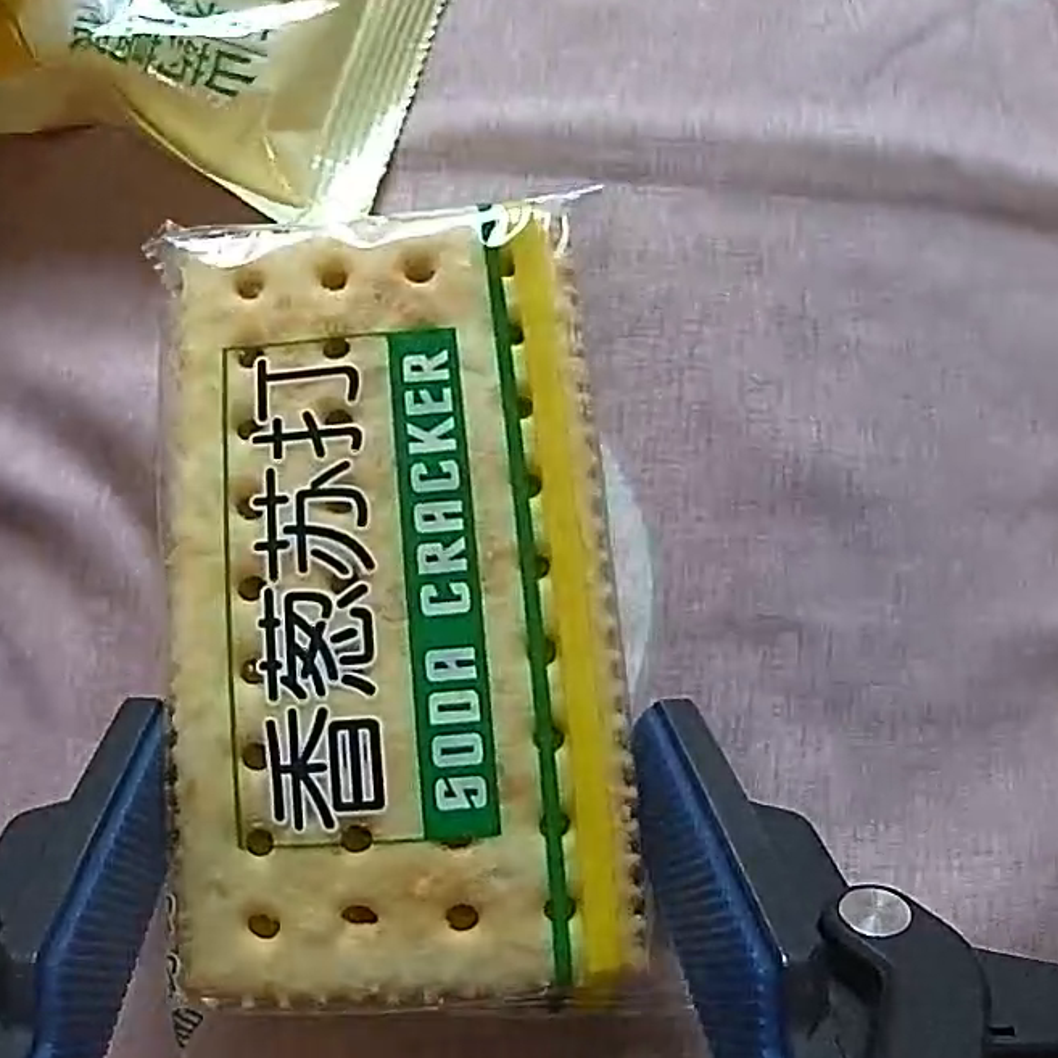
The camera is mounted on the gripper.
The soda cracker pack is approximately 5.2cm in width.
